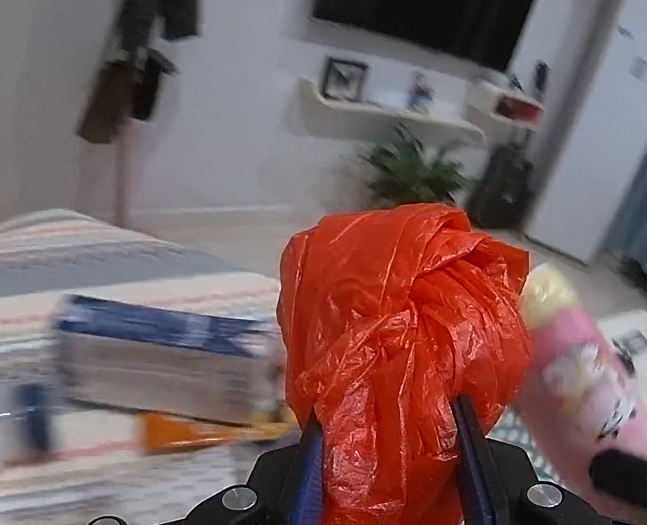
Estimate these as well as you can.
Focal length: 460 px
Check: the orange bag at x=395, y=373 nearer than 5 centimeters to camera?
nope
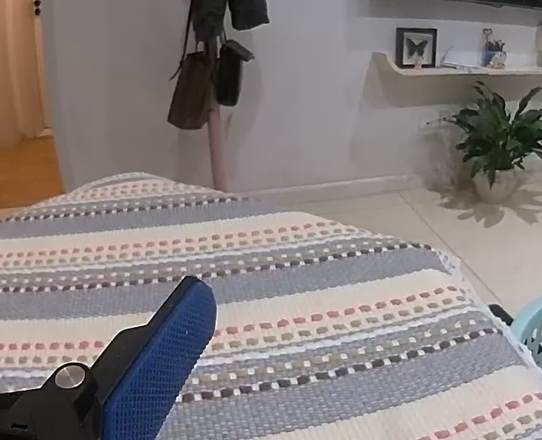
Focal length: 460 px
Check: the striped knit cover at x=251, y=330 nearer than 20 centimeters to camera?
nope
